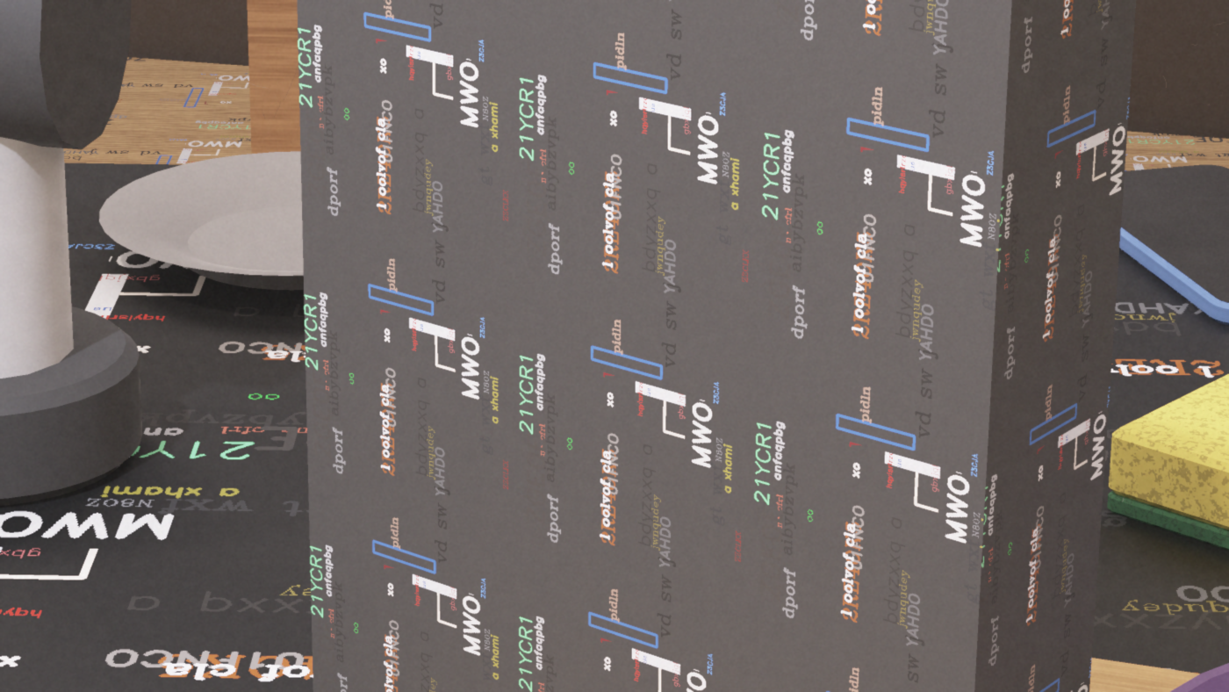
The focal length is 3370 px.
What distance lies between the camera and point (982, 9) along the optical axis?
2.194 feet

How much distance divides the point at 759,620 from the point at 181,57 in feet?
12.558

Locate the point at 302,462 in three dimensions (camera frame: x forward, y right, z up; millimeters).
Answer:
(1062, -98, -37)

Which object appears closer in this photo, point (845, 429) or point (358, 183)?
point (845, 429)

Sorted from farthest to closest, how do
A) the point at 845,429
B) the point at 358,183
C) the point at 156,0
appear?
the point at 156,0, the point at 358,183, the point at 845,429

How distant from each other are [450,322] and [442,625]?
79 millimetres

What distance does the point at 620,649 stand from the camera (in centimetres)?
77.7

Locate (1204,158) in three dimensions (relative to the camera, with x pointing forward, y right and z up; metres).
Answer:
(4.145, 0.727, 0.231)

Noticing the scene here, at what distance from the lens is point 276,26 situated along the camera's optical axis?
10.606 ft

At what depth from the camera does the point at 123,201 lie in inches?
49.47

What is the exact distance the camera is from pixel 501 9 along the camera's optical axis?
0.745 meters

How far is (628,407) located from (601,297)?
0.026 meters

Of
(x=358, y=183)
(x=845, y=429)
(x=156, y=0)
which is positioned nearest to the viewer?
(x=845, y=429)

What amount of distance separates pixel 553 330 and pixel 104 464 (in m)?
0.316

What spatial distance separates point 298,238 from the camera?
49.32 inches

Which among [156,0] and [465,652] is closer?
[465,652]

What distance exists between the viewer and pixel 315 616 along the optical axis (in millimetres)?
836

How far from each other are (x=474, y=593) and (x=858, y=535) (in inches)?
4.56

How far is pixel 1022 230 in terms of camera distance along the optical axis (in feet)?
2.261

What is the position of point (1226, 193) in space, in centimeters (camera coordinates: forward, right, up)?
(130.1, 23.7, 5.9)

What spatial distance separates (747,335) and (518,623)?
0.354 ft

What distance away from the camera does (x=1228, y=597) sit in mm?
975

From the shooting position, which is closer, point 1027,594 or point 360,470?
point 1027,594
